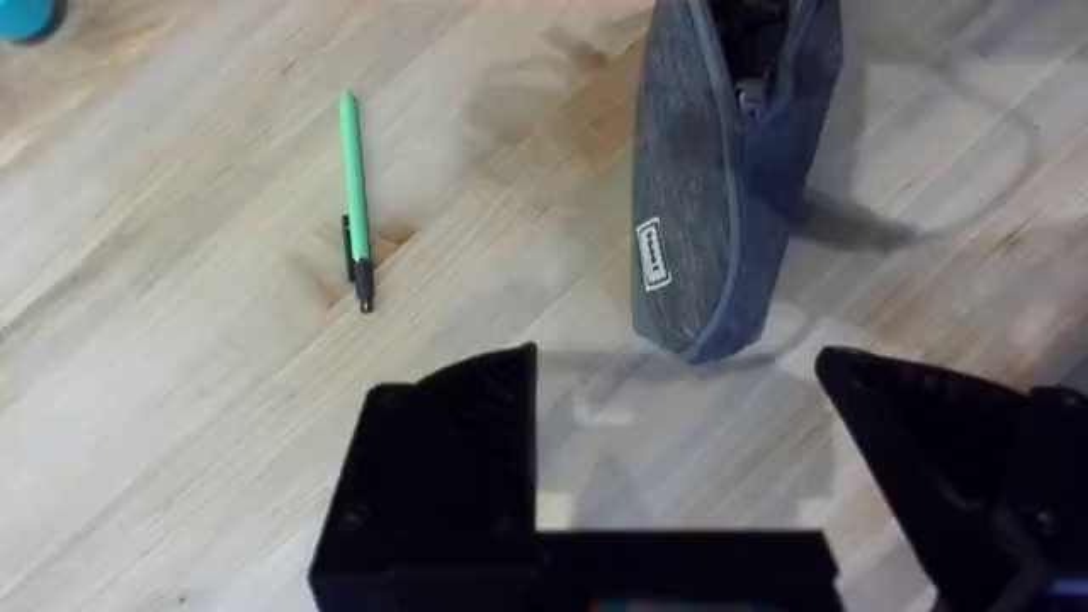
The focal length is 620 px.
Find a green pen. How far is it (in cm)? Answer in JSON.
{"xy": [357, 235], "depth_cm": 38.4}
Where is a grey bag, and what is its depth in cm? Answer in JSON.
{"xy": [731, 187], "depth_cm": 28.7}
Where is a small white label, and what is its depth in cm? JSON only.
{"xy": [651, 252], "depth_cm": 33.6}
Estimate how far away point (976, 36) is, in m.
0.385
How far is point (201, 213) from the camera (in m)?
0.402
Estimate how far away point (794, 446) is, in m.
0.357
